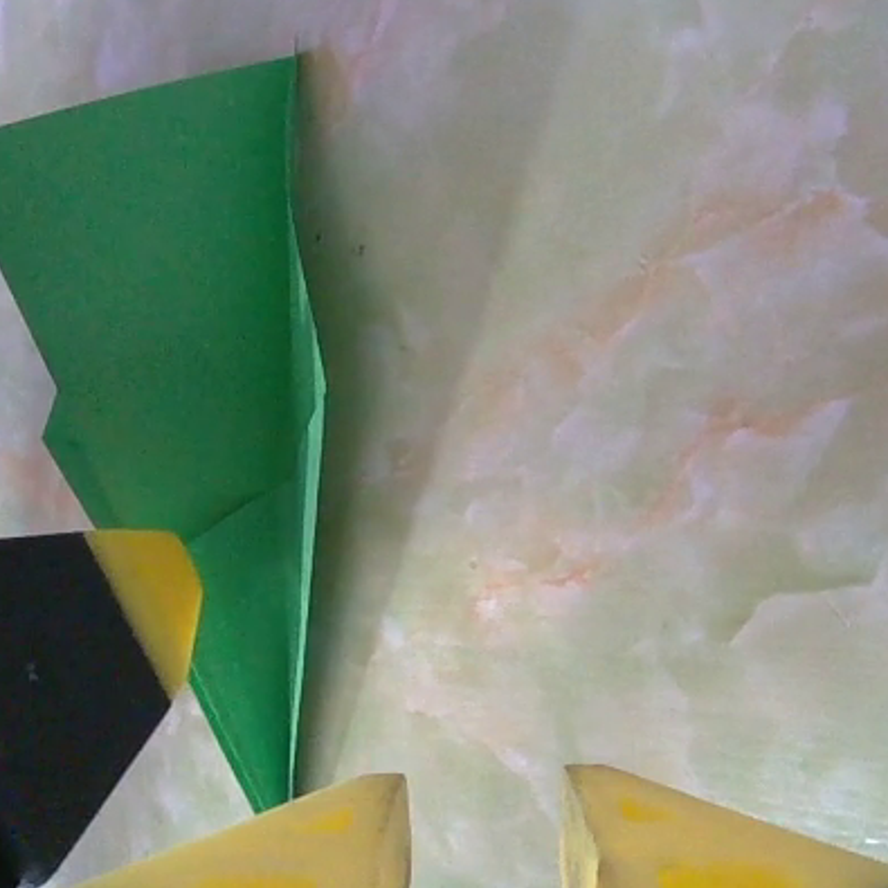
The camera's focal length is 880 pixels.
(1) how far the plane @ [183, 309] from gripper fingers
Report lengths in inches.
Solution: about 6.1 inches
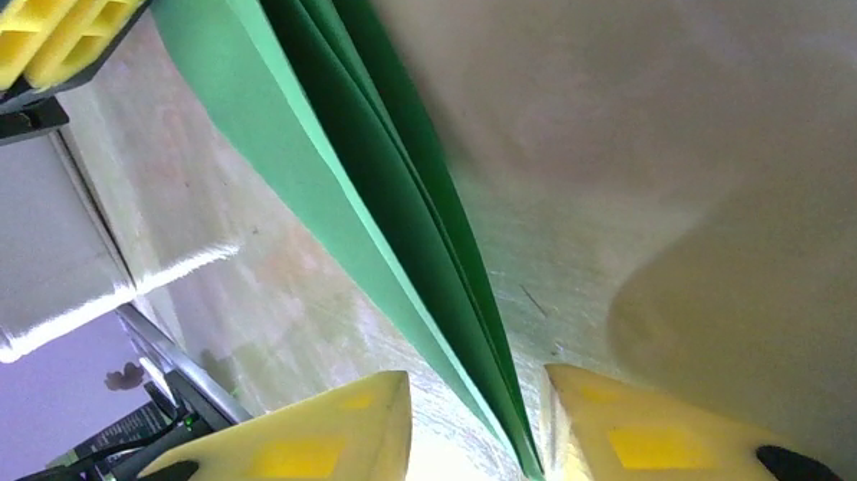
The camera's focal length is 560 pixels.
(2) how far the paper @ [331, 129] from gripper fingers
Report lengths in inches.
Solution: about 2.1 inches
